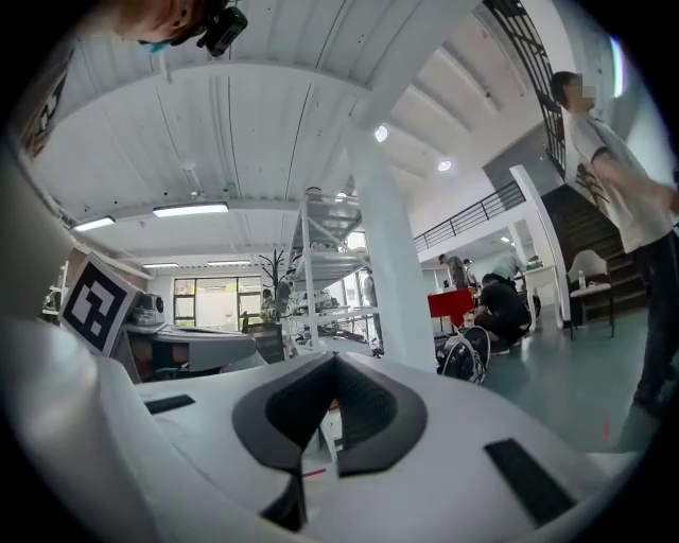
Pixel column 232, row 244 lies at roughly 3.3 m from the camera.
Looking through the camera, pixel column 238, row 290 is about 4.4 m away.
Looking through the camera, pixel column 380, row 180 is about 1.0 m away.
The straight-line distance between pixel column 380, row 180 and pixel column 232, row 244 is 3.5 m.
